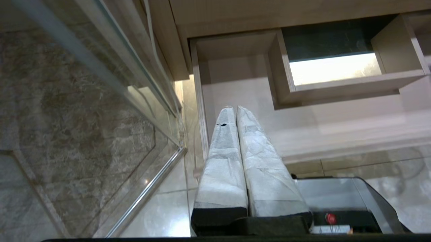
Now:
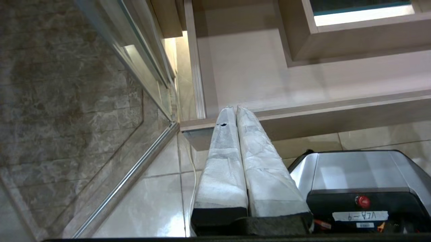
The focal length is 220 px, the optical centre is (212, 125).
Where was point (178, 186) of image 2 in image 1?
[185, 201]
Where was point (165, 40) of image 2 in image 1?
[175, 82]
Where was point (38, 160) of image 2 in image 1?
[68, 179]
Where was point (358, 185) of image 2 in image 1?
[328, 205]
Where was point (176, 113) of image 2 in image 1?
[183, 139]
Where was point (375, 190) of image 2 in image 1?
[341, 209]
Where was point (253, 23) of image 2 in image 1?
[248, 72]
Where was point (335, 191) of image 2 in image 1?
[310, 210]
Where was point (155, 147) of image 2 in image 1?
[166, 168]
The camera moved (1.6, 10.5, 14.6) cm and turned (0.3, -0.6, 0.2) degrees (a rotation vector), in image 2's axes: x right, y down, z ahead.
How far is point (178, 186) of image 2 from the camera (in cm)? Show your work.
Same point in image 1: (185, 201)
Lens distortion: small
Corrected for the turn = (185, 201) rotated by (-0.3, 0.6, -0.2) degrees = (188, 202)
Shift in y = 202 - 186 = 16 px
Pixels from centre = 202 - 125 = 77 px
Depth = (focal length * move down - pixels from centre * move ahead) / shift = (220 * 10.5 - 77 * 14.6) / 16 = (2310 - 1124.2) / 16 = 1185.8 / 16 = 74.1 cm
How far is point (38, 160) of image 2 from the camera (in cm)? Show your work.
Same point in image 1: (68, 179)
Lens distortion: small
Corrected for the turn = (68, 179) rotated by (-0.3, 0.6, -0.2) degrees = (71, 180)
Shift in x = 71 - 38 = 33 px
Pixels from centre = 71 - 212 = -141 px
Depth = (focal length * move right - pixels from centre * move ahead) / shift = (220 * 1.6 - (-141) * 14.6) / 33 = (352 - (-2058.6)) / 33 = 2410.6 / 33 = 73.0 cm
